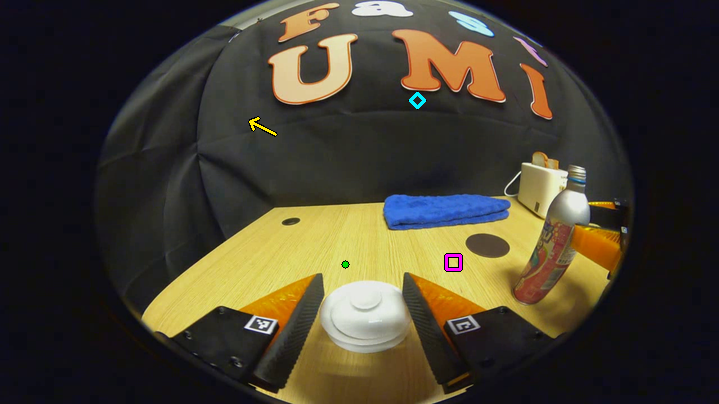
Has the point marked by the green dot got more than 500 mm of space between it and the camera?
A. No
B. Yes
A.
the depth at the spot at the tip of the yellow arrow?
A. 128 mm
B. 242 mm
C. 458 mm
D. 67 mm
C.
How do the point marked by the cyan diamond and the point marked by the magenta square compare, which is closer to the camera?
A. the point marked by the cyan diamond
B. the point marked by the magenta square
B.
